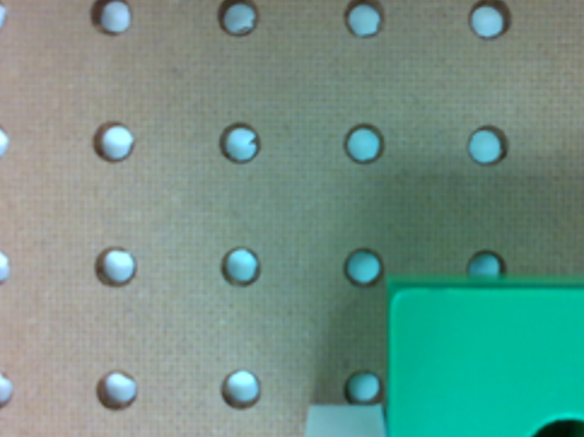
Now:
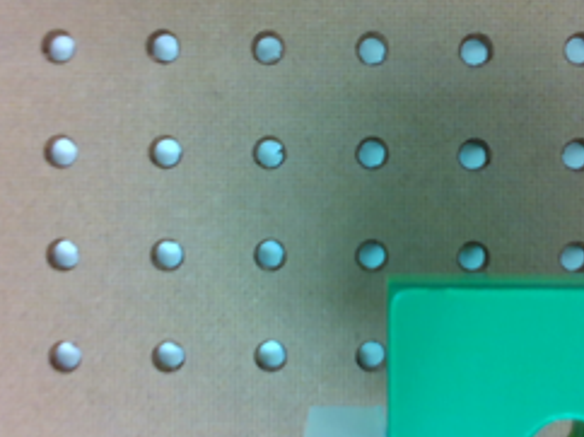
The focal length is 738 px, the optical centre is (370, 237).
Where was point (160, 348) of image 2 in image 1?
[107, 380]
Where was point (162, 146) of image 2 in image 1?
[110, 134]
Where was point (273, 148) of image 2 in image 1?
[245, 137]
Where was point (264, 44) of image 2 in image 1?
[233, 11]
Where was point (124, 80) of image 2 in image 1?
[63, 55]
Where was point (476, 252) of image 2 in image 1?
[490, 263]
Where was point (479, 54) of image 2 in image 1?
[493, 23]
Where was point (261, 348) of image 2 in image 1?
[230, 380]
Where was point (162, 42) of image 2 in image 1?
[111, 8]
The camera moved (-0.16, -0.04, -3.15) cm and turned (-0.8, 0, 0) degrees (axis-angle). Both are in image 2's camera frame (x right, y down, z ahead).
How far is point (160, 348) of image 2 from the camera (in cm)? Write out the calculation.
In image 1: (107, 380)
Lens distortion: small
Corrected for the turn = (107, 380) rotated by (0.8, 0, 0) degrees = (108, 369)
Disparity in x = 108 − 160 = -52 px
Pixels from centre = 108 − 370 = -262 px
Depth = (focal length × move right − pixels from centre × move ahead) ÷ disparity = (738 × (-0.16) − (-262) × (-3.15)) ÷ (-52) = (-118.08 − 825.3) ÷ (-52) = -943.38 ÷ (-52) = 18.1 cm
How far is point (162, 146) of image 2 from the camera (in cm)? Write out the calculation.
In image 1: (110, 134)
Lens distortion: small
Corrected for the turn = (110, 134) rotated by (0.8, 0, 0) degrees = (109, 123)
Disparity in x = 109 − 162 = -53 px
Pixels from centre = 109 − 370 = -261 px
Depth = (focal length × move right − pixels from centre × move ahead) ÷ disparity = (738 × (-0.16) − (-261) × (-3.15)) ÷ (-53) = (-118.08 − 822.15) ÷ (-53) = -940.23 ÷ (-53) = 17.7 cm
